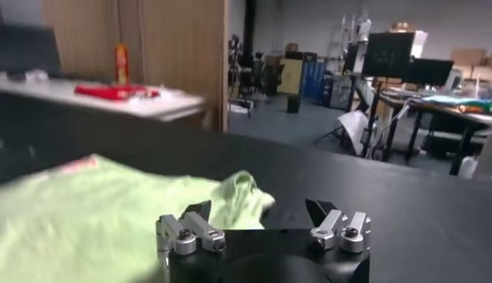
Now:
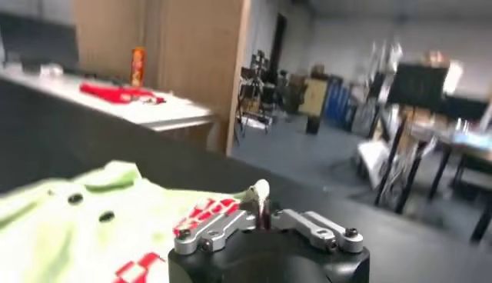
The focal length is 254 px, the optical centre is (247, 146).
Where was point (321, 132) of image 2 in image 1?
[302, 110]
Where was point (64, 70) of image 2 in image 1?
[49, 75]
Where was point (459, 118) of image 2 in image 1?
[427, 83]
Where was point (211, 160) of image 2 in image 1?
[223, 138]
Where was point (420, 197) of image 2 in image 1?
[399, 156]
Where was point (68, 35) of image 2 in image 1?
[44, 39]
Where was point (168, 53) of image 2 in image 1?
[150, 47]
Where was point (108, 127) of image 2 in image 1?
[122, 122]
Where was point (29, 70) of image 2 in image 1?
[14, 79]
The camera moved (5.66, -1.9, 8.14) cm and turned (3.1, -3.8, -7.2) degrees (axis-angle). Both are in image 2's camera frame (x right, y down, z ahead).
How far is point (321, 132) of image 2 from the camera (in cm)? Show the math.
In image 1: (302, 110)
Lens distortion: small
Without the rotation = (302, 110) rotated by (-3.1, 3.8, 7.2) degrees = (323, 132)
Disparity in x = 323 - 321 = 2 px, too small to triangulate
Estimated depth ~ 533.5 cm
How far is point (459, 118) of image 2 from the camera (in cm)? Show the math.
In image 1: (427, 83)
Lens distortion: small
Without the rotation = (427, 83) rotated by (-3.1, 3.8, 7.2) degrees = (458, 119)
Disparity in x = 458 - 459 = -1 px, too small to triangulate
Estimated depth ~ 302.3 cm
